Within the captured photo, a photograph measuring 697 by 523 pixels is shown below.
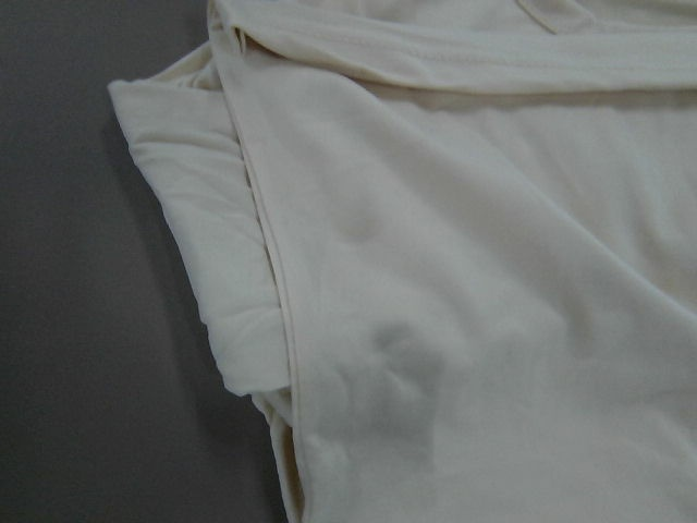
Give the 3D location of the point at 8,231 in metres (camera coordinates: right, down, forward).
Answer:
(-0.132, -0.013, 0.196)

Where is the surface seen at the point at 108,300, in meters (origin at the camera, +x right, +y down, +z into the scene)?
(-0.092, 0.014, 0.195)

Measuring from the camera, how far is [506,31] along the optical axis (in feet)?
0.76

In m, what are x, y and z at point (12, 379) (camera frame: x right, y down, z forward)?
(-0.124, 0.042, 0.185)

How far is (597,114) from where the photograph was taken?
0.22 meters

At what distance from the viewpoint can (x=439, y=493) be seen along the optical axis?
18.9cm

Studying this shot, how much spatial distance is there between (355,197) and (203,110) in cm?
6.9

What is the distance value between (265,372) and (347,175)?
3.47 inches

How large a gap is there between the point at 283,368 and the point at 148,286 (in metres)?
0.07

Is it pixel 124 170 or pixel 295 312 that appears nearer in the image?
pixel 295 312

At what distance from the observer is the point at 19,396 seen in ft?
0.60

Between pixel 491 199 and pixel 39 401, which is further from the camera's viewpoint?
pixel 491 199

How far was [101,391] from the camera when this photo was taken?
187mm

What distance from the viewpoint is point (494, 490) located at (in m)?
0.19

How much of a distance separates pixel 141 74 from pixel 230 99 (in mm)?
45

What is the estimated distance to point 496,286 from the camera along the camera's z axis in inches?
8.03

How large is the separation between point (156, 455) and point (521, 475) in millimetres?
136

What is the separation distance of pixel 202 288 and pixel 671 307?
188 mm

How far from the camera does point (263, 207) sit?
192mm

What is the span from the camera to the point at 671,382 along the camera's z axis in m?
0.20
